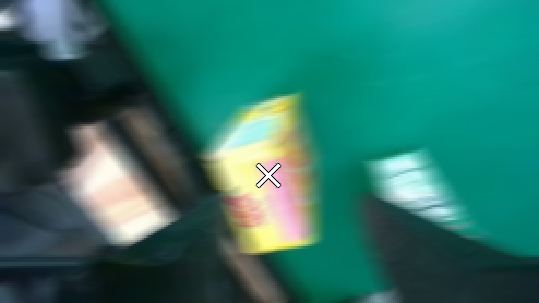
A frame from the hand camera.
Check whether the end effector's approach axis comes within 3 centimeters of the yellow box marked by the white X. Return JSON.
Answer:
{"result": true}
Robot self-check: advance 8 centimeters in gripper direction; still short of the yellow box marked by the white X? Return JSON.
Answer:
{"result": false}
